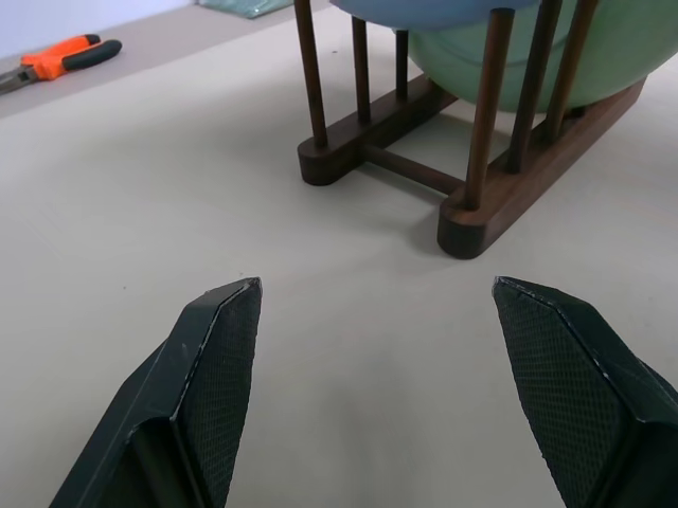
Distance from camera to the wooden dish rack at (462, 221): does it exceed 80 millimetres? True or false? True.
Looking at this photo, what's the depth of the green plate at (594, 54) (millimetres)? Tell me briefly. Maybe 187 millimetres.
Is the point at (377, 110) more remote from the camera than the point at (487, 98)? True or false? True.
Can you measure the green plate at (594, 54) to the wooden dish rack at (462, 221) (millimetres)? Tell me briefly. Straight line: 101 millimetres.
